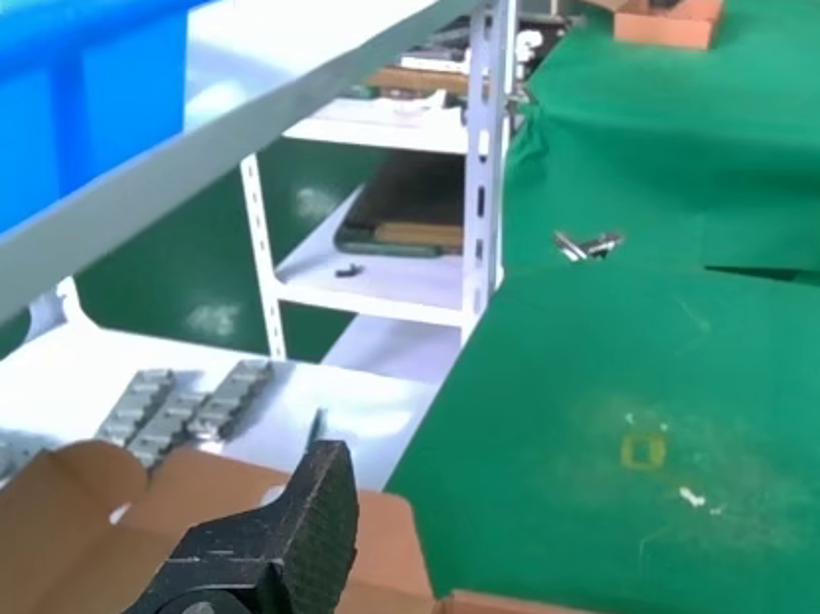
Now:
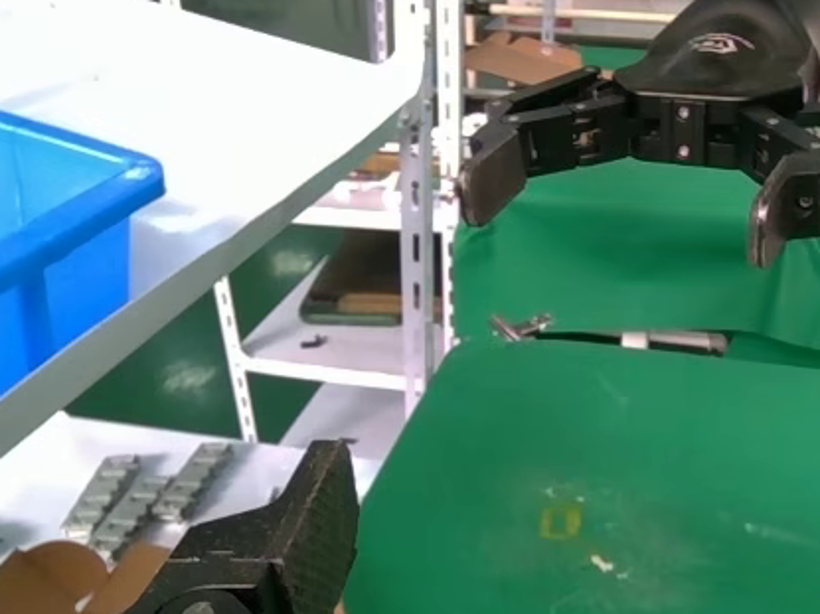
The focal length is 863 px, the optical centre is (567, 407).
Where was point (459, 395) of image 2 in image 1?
[525, 313]
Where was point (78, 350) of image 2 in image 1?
[118, 184]
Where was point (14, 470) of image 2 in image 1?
[41, 381]
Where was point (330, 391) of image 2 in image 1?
[366, 323]
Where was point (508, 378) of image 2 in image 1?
[578, 297]
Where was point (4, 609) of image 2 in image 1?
[31, 512]
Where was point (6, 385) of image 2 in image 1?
[34, 211]
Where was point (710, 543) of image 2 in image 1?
[812, 480]
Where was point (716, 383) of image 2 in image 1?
[805, 311]
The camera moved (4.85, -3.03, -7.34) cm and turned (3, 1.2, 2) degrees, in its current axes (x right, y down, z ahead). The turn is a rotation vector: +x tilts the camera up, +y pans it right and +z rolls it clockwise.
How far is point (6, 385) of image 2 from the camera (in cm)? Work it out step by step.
Same point in image 1: (34, 211)
Lens distortion: small
Without the rotation = (34, 211) rotated by (-3, -1.2, -2) degrees = (8, 275)
Disparity in y = 275 − 385 = -110 px
Pixels from centre = 275 − 407 = -132 px
Depth = (focal length × move down − pixels from centre × move ahead) / disparity = (863 × (-3.03) − (-132) × (-7.34)) / (-110) = (-2614.89 − 968.88) / (-110) = -3583.77 / (-110) = 32.6 cm
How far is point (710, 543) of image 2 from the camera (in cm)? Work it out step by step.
Same point in image 1: (812, 480)
Lens distortion: small
Without the rotation = (812, 480) rotated by (-3, -1.2, -2) degrees = (797, 517)
Disparity in x = 797 − 710 = 87 px
Pixels from centre = 797 − 567 = 230 px
Depth = (focal length × move right − pixels from centre × move ahead) / disparity = (863 × 4.85 − 230 × (-7.34)) / 87 = (4185.55 − (-1688.2)) / 87 = 5873.75 / 87 = 67.5 cm
